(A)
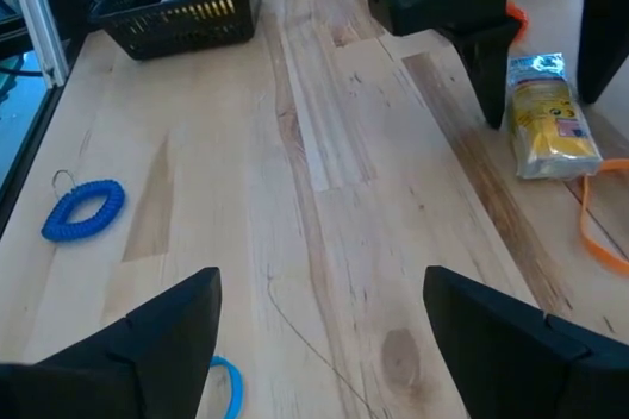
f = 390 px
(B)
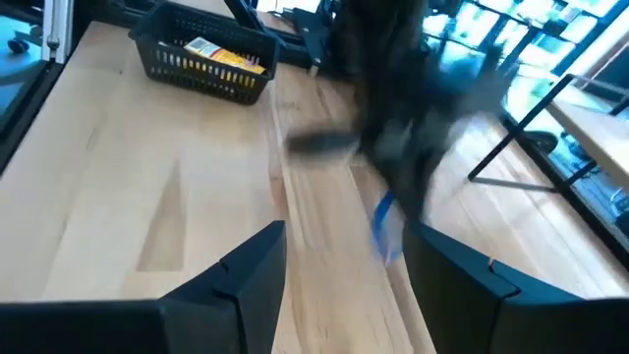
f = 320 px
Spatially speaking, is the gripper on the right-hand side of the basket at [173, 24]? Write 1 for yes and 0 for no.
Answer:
1
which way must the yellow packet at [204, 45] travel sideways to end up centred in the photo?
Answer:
right
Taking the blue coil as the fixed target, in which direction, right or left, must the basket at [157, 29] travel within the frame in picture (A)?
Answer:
left
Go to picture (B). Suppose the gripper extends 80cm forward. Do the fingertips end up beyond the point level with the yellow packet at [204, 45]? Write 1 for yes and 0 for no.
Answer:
1
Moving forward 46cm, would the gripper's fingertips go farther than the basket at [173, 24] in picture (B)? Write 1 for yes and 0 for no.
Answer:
1
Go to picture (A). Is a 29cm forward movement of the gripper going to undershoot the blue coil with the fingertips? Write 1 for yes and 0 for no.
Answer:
0
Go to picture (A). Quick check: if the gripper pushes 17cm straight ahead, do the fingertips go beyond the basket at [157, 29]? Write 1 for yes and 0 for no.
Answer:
0
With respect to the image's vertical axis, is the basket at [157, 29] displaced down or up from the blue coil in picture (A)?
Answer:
up
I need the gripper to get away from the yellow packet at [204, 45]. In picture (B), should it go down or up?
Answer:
down
